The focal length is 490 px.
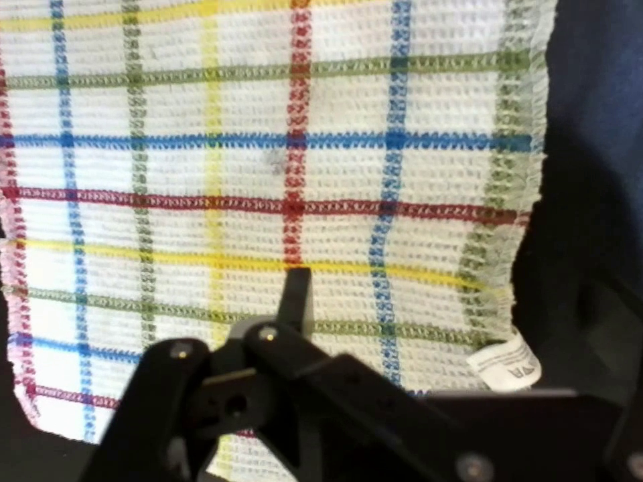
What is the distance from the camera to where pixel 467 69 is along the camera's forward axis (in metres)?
0.19

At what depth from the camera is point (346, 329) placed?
22.2 centimetres

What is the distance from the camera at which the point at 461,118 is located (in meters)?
0.19

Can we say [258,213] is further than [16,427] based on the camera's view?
No

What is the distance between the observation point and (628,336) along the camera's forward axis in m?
0.13

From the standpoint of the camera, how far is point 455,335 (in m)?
0.20

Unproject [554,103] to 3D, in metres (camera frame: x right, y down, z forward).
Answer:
(0.087, -0.052, 0.179)

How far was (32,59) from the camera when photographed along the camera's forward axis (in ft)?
0.86

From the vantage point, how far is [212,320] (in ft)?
0.81

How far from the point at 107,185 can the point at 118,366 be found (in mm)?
98

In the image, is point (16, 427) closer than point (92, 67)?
No

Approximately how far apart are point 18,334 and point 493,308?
0.876ft

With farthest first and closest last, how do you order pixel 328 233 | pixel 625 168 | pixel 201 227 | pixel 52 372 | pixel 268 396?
pixel 52 372
pixel 201 227
pixel 328 233
pixel 625 168
pixel 268 396

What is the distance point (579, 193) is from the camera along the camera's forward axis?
0.592 feet

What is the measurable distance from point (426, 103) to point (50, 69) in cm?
19.3

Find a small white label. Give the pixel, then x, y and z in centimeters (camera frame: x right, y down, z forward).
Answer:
(504, 366), at (7.4, 5.1, 19.3)

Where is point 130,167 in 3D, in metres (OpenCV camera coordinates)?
(-0.094, -0.037, 0.251)

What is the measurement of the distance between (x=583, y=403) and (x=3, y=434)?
346mm
